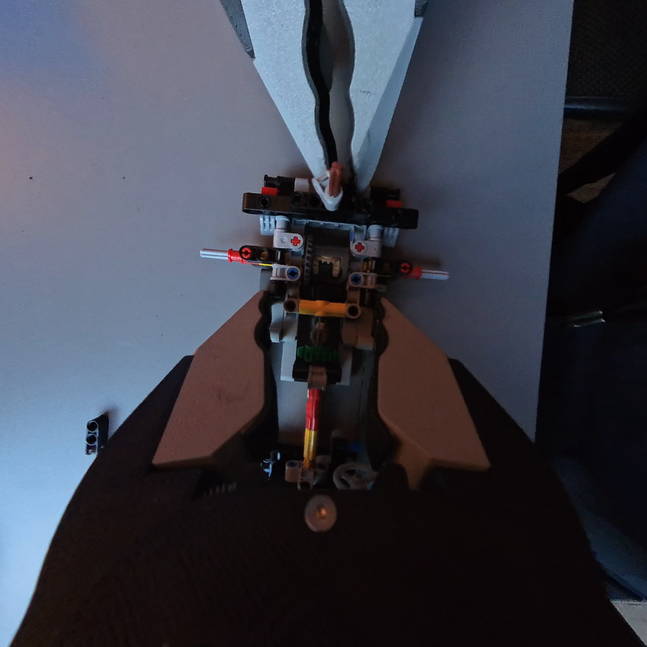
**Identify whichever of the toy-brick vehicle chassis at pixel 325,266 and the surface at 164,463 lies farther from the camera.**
toy-brick vehicle chassis at pixel 325,266

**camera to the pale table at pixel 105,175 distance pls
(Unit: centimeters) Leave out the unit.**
16.1

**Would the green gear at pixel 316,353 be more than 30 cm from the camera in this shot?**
nope

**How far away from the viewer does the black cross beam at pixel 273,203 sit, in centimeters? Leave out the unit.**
13.2

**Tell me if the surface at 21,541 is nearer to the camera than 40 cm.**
yep

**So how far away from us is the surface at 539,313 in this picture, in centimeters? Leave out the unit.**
16.1

